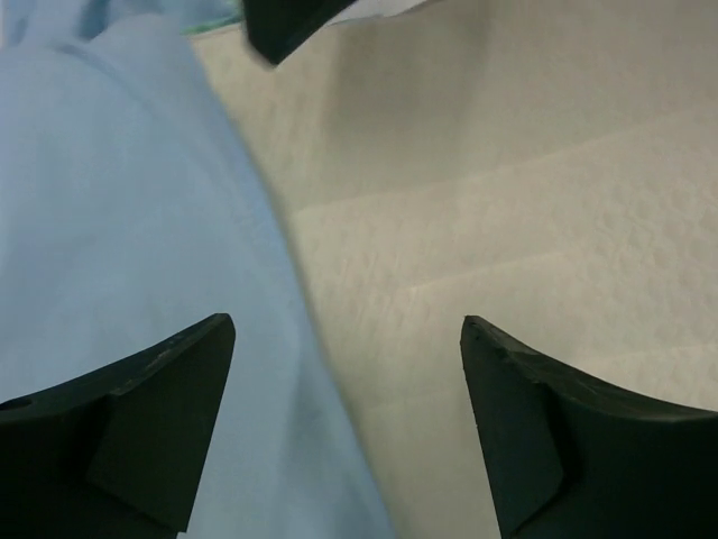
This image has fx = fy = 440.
<question>I'd like the distance from the camera to the surface at (548, 24). Tell me briefly.</question>
<answer>Seen from the camera, the surface at (548, 24) lies at a depth of 9.1 inches.</answer>
<question>Does the camera see the surface at (285, 39) from a shorter distance than the surface at (531, 467)? (yes/no)</question>
<answer>No.</answer>
<question>Is the surface at (44, 404) less than 2 inches from the camera? (yes/no)</question>
<answer>No.</answer>
<question>From this vantage point, how far off is the surface at (580, 108)? Tell me briefly.</question>
<answer>Seen from the camera, the surface at (580, 108) lies at a depth of 8.9 inches.</answer>
